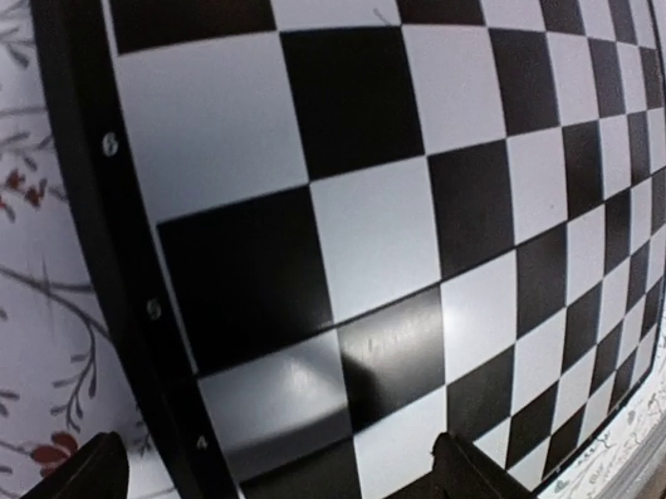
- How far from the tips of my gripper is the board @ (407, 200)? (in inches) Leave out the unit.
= 3
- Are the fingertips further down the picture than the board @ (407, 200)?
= yes
